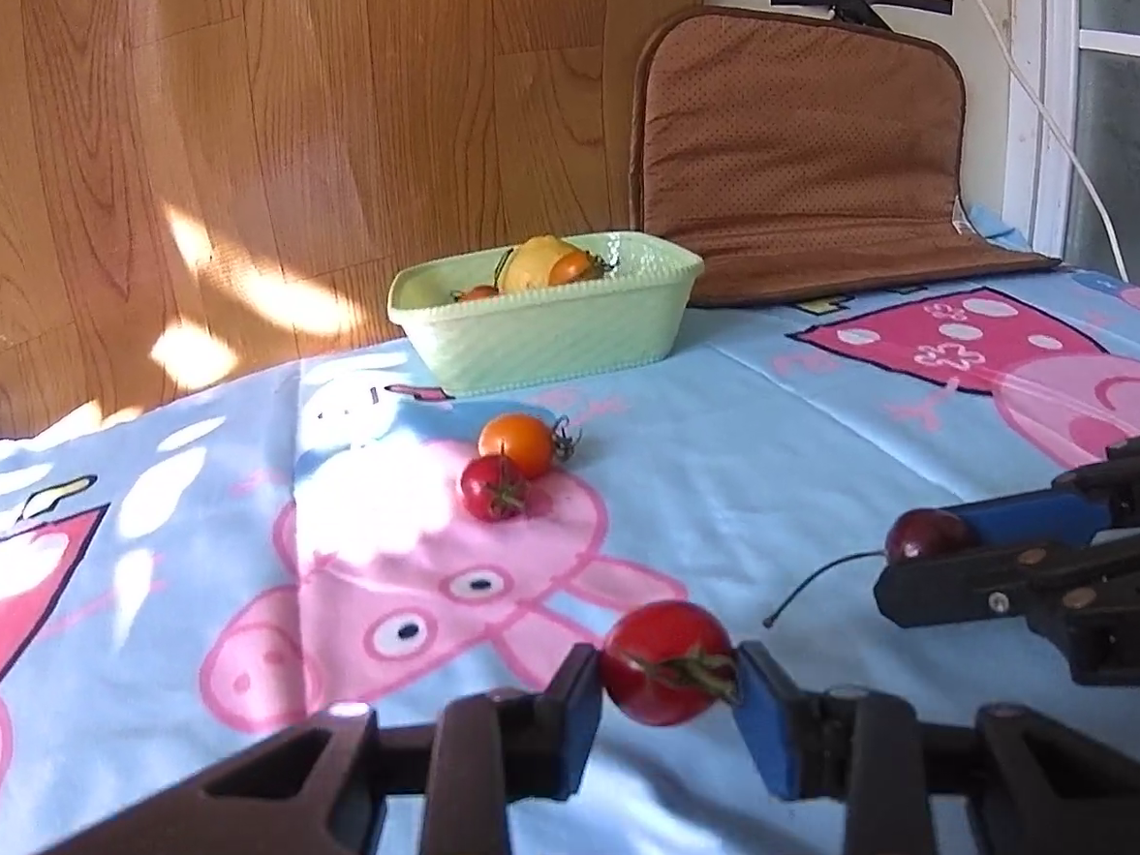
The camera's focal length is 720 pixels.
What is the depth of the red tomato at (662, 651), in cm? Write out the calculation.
Physical size ≈ 2.6 cm
Opposite edges: (647, 604), (686, 721)
Size in the image = √((686 − 647)² + (721 − 604)²) = 123 px
Distance = focal length × physical size ÷ size in the image = 720 × 2.6 ÷ 123 = 15.2 cm
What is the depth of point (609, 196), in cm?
54.9
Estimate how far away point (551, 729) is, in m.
0.106
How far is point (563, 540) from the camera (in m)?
0.249
